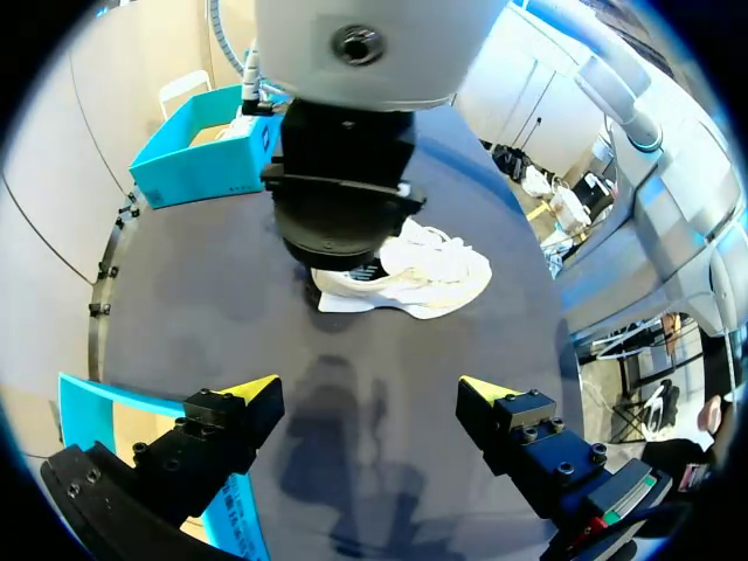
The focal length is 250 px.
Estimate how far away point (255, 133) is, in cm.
35.2
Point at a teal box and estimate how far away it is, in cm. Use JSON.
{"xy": [175, 172], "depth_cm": 33.3}
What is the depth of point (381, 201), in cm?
13.3
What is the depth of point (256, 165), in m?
0.390
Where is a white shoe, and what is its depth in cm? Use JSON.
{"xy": [427, 274], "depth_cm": 29.7}
